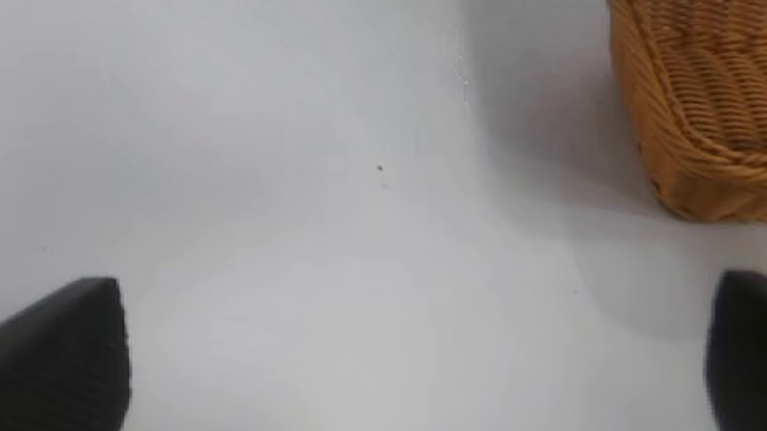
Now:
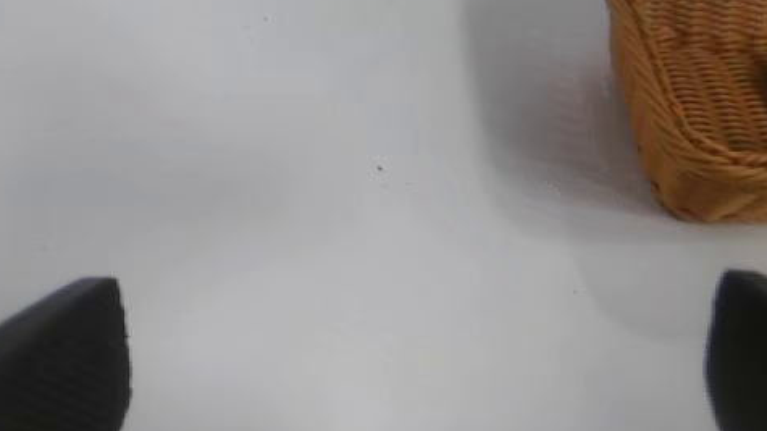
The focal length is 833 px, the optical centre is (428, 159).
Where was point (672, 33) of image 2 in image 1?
[673, 32]
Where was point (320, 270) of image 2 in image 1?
[319, 270]
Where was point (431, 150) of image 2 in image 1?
[431, 150]
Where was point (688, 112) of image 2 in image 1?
[688, 111]
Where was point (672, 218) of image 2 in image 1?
[672, 217]
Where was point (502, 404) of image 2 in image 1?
[502, 404]
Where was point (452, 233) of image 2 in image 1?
[452, 233]
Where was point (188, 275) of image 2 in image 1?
[186, 274]
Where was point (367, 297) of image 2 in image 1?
[366, 297]
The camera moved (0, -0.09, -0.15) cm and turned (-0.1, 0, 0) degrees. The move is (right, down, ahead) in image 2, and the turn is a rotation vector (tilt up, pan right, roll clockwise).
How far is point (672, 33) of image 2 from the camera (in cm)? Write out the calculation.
Match in image 1: (673, 32)
Lens distortion: small
Corrected for the turn = (673, 32) rotated by (0.1, 0, 0) degrees = (673, 31)
Parallax in y = 31 − 33 = -2 px, too small to triangulate
Depth by eye ≈ 53.6 cm
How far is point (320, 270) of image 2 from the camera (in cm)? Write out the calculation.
Match in image 1: (319, 270)
Lens distortion: small
Corrected for the turn = (319, 270) rotated by (0.1, 0, 0) degrees = (319, 269)
Parallax in x = 319 − 320 = -1 px, too small to triangulate
Depth by eye ≈ 42.3 cm
